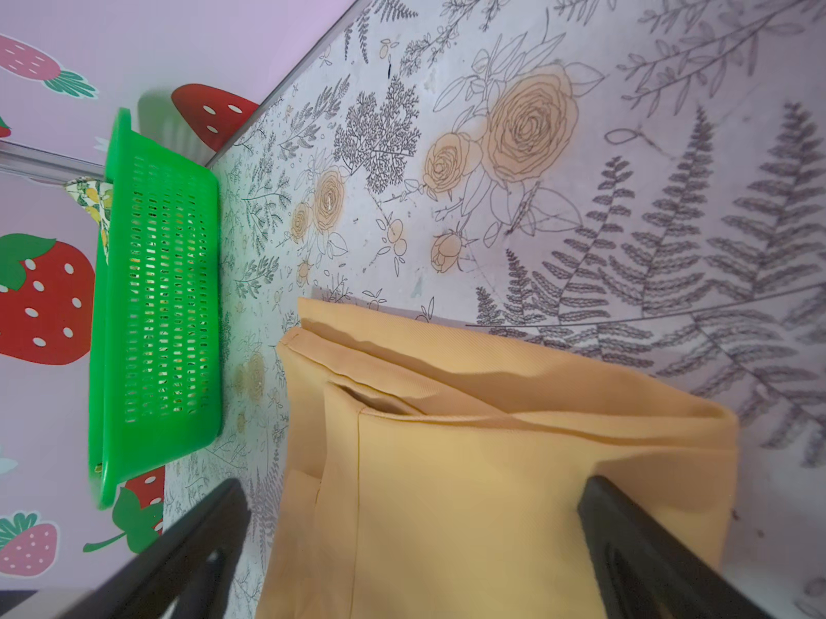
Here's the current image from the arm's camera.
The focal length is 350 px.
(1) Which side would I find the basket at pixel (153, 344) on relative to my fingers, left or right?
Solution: Left
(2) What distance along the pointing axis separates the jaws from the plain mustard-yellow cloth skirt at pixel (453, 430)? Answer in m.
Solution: Approx. 0.038 m
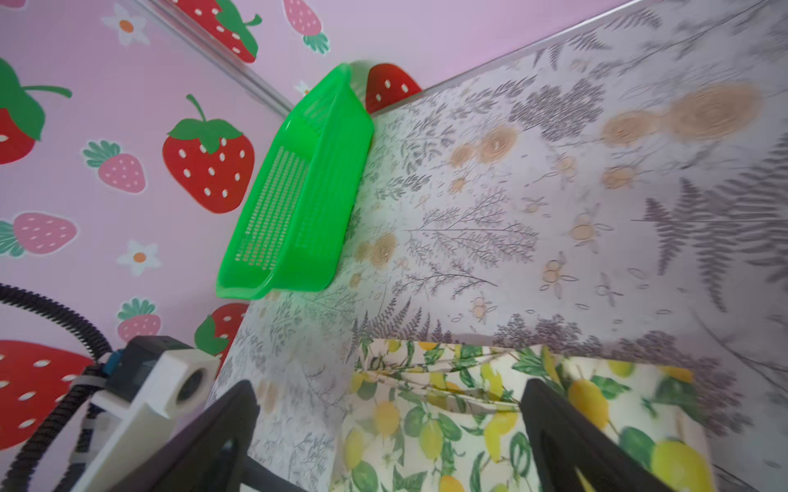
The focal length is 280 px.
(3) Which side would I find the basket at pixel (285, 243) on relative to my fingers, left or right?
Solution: Left
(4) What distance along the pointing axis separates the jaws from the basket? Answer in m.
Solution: Approx. 0.227 m
